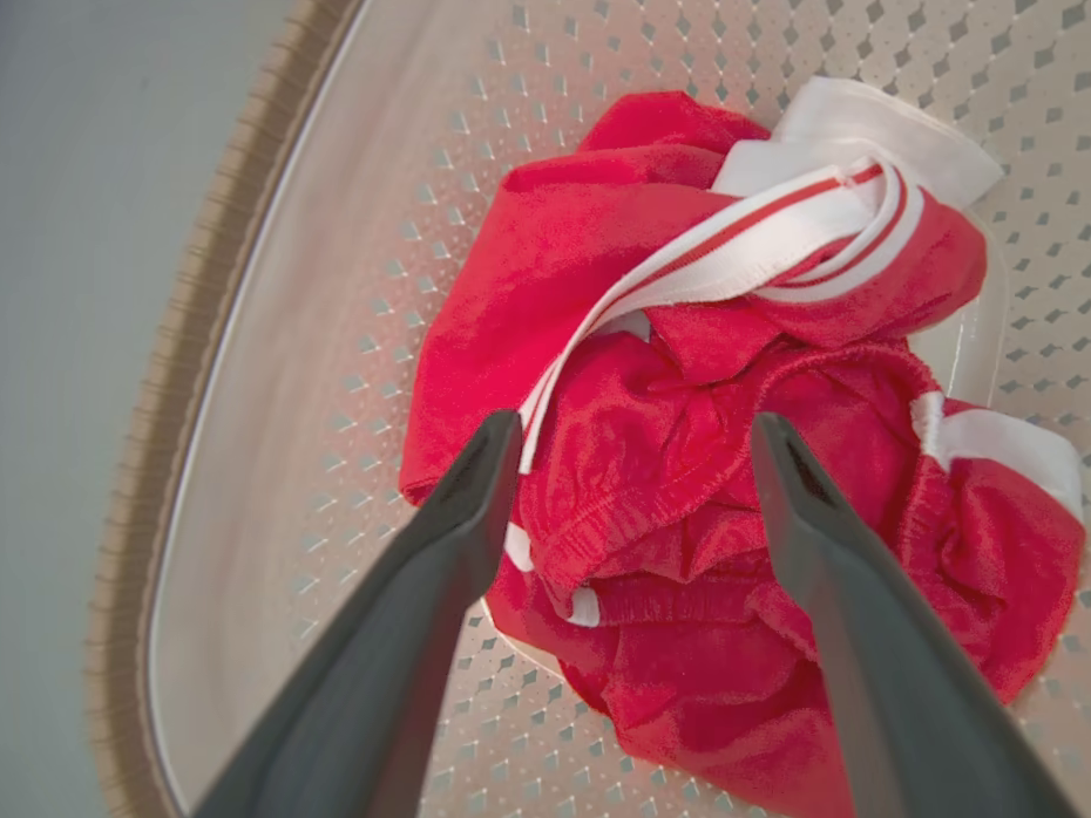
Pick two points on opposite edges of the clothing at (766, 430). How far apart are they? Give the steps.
Actual size ≈ 19.1 cm
Edges: (553, 652), (967, 222)
Apparent size = √((967 − 553)² + (652 − 222)²) = 597 px
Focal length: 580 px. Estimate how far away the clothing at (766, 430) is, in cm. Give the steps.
Depth = focal length × actual size / apparent size = 580 × 19.1 / 597 = 18.6 cm
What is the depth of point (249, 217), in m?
0.157
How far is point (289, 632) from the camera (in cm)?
19.3
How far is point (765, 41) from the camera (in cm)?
19.7
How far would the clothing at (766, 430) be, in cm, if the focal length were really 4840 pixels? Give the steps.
Depth = focal length × actual size / apparent size = 4840 × 19.1 / 597 = 154.8 cm
